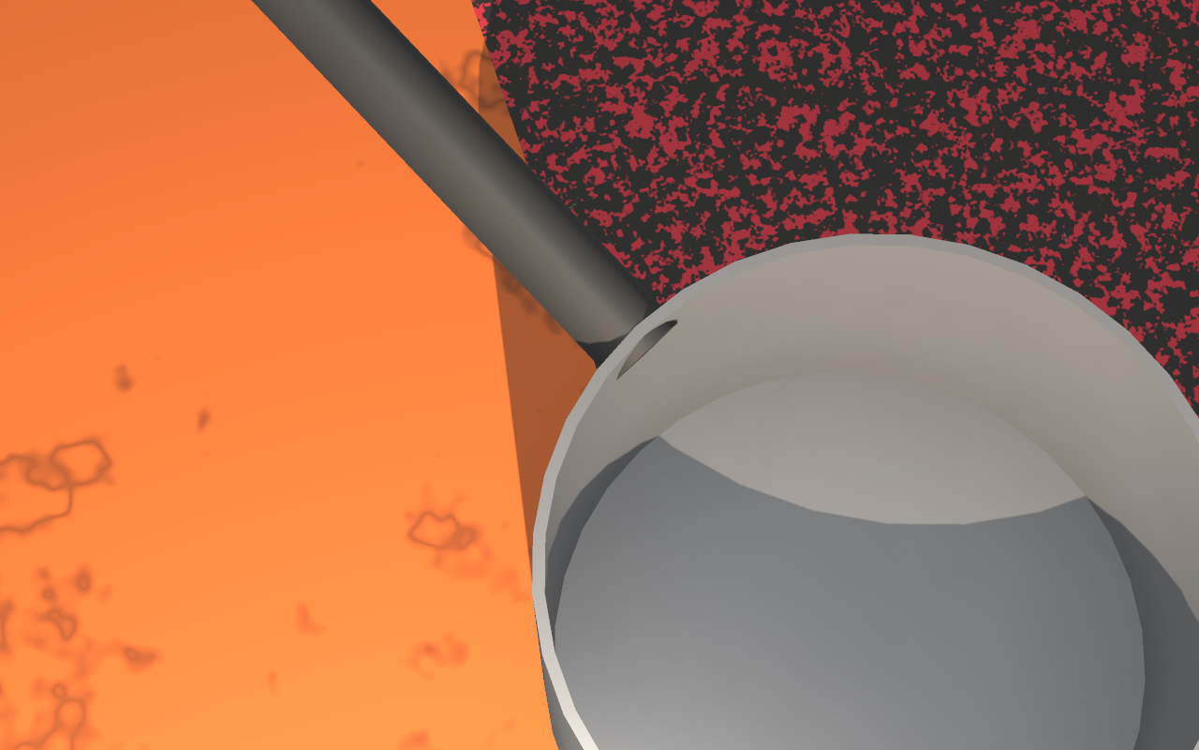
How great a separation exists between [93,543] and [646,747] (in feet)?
0.527

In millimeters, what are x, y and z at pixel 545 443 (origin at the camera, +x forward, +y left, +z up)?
(759, 15, -19)

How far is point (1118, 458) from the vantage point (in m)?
0.716

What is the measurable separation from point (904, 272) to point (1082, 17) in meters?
0.150

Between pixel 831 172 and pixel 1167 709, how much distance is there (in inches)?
7.24

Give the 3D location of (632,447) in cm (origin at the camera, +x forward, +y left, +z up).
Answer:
(74.3, -0.9, -2.0)

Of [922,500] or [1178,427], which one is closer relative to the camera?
[1178,427]

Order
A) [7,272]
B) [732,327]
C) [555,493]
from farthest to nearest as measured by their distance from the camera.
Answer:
[7,272], [732,327], [555,493]

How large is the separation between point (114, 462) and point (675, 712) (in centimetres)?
16.9

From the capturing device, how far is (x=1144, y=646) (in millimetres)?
738

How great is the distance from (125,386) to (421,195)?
0.326 feet

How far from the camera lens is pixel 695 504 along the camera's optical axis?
75.0 centimetres

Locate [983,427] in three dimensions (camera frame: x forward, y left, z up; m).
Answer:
(0.758, -0.106, -0.015)

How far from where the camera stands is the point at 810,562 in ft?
2.445

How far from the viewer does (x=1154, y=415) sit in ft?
2.233

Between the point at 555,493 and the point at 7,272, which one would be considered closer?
the point at 555,493

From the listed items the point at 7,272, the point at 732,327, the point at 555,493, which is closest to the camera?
the point at 555,493

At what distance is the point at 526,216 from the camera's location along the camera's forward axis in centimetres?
67.1

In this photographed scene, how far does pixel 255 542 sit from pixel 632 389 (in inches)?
4.80

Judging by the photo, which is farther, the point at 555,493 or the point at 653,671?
the point at 653,671

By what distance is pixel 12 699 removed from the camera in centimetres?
73.4

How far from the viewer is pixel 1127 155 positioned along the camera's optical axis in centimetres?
78.9

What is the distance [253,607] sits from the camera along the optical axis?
2.437 feet
